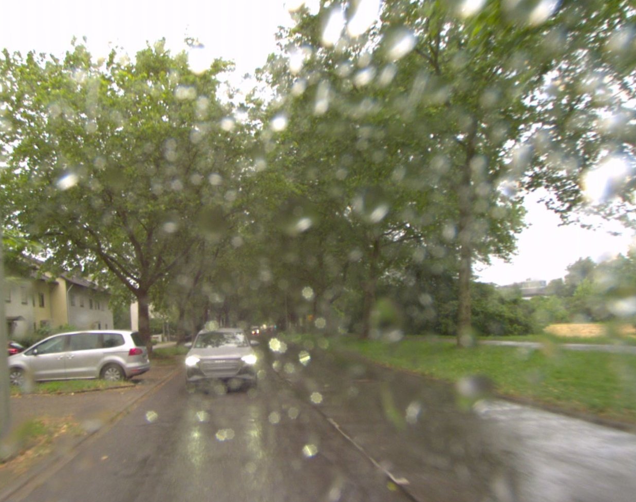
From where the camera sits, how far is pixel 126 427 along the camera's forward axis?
743 cm

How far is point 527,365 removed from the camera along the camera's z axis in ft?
43.9

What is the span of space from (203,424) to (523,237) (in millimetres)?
28371

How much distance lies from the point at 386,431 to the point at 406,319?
3925 cm

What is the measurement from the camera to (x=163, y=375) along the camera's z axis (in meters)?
16.1

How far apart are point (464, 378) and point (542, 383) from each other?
6.57 ft

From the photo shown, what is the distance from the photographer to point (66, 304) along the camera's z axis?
40491mm

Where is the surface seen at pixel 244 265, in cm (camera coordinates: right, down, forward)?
(-982, 187, 5938)

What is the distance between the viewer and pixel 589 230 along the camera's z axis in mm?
21388

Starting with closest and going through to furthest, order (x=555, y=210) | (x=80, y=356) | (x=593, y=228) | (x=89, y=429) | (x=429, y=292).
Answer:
1. (x=89, y=429)
2. (x=80, y=356)
3. (x=555, y=210)
4. (x=593, y=228)
5. (x=429, y=292)

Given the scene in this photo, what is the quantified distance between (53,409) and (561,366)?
12578mm

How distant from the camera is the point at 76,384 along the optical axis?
37.9 ft

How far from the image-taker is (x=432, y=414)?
28.3 feet

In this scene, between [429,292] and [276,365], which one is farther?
[429,292]

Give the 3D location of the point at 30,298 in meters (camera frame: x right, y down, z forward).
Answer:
(-22.55, 3.44, 33.02)

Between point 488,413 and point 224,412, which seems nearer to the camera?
point 224,412

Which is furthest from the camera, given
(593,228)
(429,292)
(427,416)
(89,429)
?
(429,292)

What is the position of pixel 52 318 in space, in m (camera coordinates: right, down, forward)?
(-24.83, 5.98, 39.38)

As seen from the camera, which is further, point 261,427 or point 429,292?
point 429,292

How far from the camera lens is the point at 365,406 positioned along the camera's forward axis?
30.9 ft

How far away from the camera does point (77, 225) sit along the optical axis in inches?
815

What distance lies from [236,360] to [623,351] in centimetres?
1328

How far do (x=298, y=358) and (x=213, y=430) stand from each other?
641 inches
